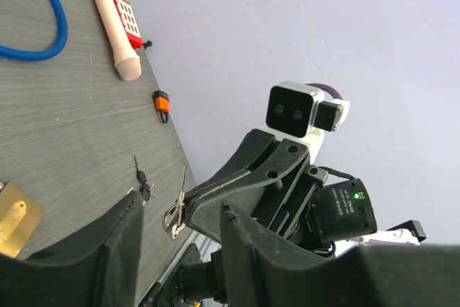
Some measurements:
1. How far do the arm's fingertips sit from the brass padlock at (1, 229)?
222 mm
